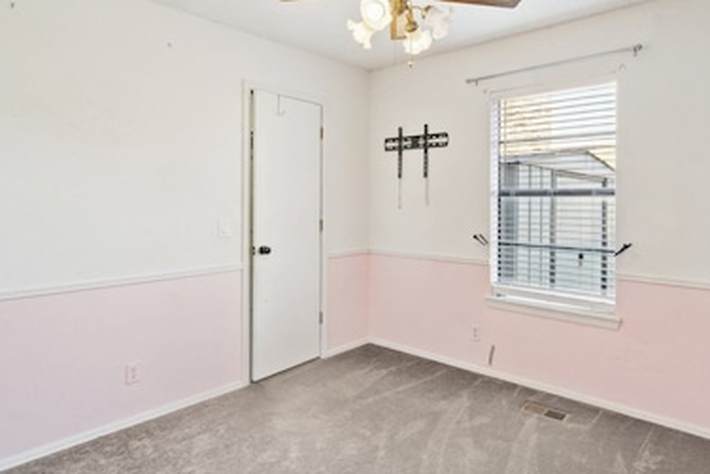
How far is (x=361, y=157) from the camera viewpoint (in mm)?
4375

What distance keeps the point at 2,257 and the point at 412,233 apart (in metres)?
2.61

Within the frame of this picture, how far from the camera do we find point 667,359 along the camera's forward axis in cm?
272

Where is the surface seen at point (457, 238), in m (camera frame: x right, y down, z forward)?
(0.82, 0.00, 3.78)

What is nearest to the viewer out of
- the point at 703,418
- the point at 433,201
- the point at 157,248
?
the point at 703,418

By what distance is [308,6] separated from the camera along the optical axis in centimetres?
295

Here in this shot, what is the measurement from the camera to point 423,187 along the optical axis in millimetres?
3980

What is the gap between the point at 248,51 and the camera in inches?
138

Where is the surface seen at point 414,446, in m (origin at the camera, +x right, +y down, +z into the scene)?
(0.34, 1.09, 2.70)

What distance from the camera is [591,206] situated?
9.93 feet

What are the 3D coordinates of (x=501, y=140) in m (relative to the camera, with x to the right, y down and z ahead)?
(1.09, -0.71, 3.49)

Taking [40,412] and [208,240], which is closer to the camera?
[40,412]

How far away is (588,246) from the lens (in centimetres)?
307

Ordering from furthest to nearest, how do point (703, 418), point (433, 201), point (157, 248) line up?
point (433, 201), point (157, 248), point (703, 418)

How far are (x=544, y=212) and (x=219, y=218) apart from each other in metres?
2.21

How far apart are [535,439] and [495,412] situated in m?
0.35

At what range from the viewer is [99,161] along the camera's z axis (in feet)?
9.64

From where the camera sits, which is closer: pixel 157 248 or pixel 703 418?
pixel 703 418

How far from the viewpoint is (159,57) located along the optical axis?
310 cm

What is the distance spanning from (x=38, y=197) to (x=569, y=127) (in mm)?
3091

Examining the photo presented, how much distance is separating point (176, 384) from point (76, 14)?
2.21m

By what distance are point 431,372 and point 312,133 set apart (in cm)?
204

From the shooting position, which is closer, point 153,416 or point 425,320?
point 153,416
